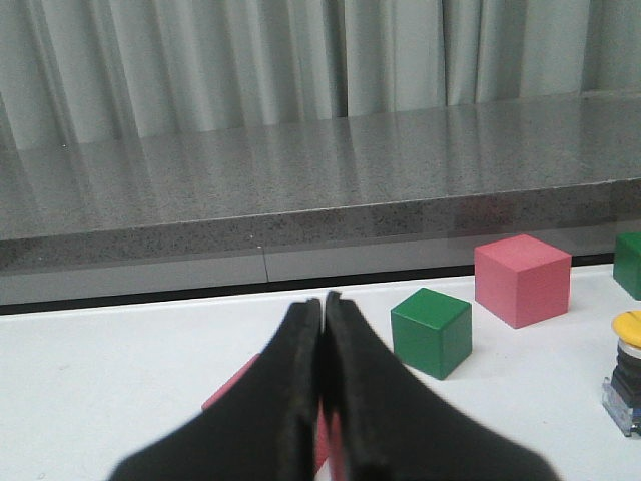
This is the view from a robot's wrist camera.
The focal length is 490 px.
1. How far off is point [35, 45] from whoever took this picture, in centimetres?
Somewhere near 113.3 cm.
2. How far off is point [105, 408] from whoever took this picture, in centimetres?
Somewhere near 41.7 cm.
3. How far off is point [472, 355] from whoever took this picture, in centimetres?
Somewhere near 42.6 cm.
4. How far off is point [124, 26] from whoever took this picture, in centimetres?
Somewhere near 108.1 cm.
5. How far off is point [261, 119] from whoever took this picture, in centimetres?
Somewhere near 116.1 cm.
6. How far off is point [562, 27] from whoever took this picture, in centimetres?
Somewhere near 106.9 cm.
